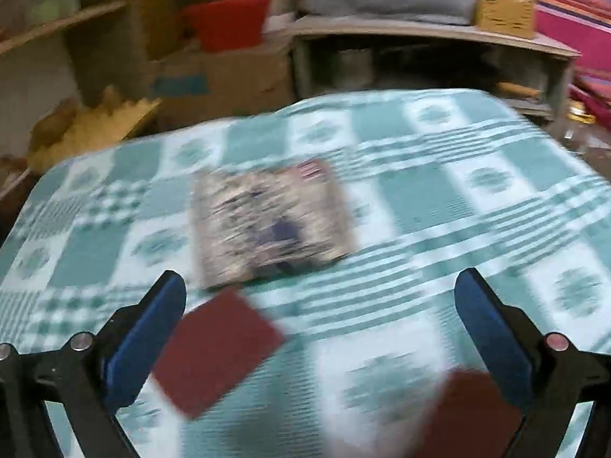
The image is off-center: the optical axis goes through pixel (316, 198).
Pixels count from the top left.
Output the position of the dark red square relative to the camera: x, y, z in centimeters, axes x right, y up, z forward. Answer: [-5.9, -10.3, 16.7]
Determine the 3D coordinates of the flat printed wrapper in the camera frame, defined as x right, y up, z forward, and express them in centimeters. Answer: [-3.3, -3.2, 23.0]
